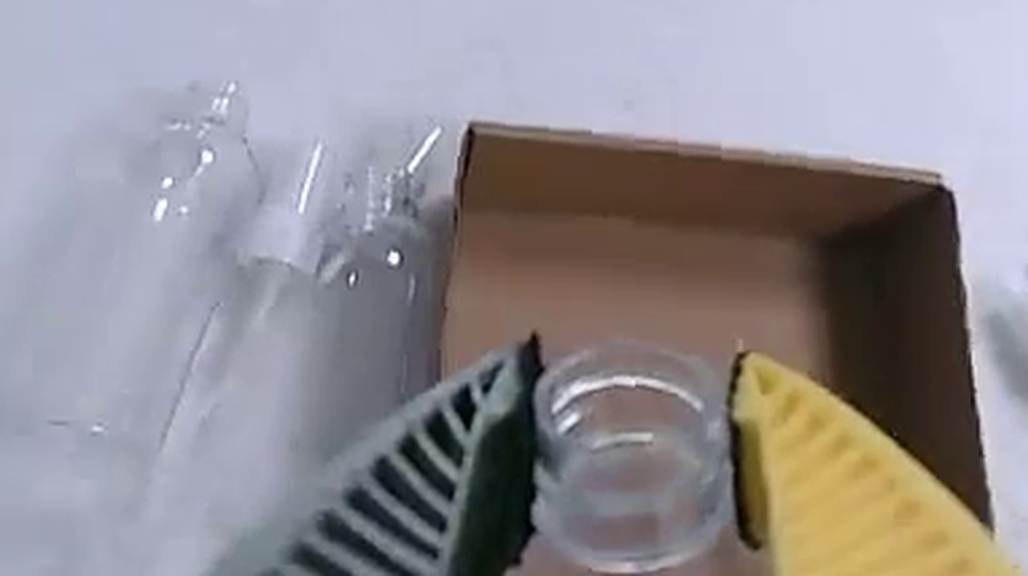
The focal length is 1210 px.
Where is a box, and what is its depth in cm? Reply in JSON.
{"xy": [819, 267], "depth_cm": 42.3}
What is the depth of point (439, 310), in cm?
37.6
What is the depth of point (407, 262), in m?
0.39
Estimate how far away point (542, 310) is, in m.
0.39
